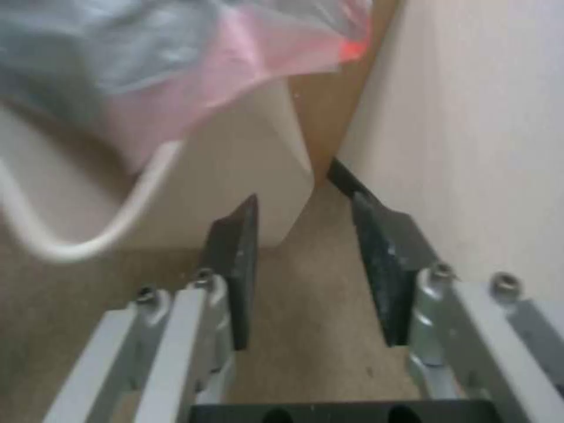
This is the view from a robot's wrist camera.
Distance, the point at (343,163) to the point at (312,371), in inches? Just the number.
16.7

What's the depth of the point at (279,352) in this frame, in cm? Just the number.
50.4

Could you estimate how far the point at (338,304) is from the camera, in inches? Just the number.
23.7

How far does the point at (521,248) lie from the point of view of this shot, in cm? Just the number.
56.9

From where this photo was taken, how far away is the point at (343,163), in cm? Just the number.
77.2

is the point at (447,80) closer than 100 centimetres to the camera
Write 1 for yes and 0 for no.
1

